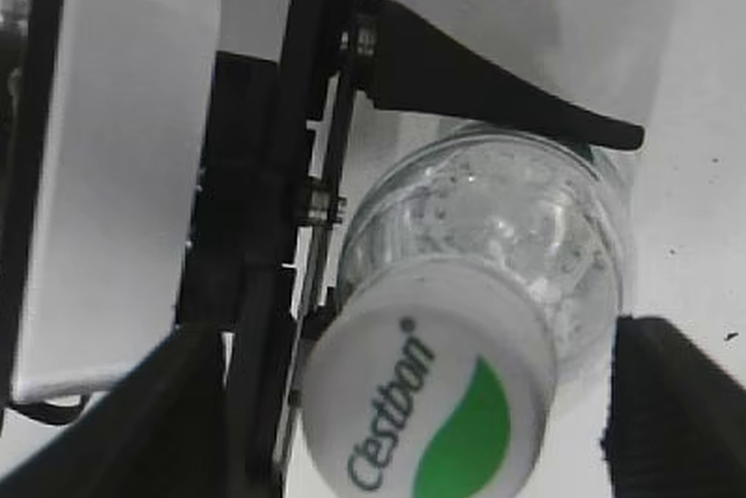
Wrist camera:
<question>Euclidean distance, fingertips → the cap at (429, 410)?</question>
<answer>0.4 inches</answer>
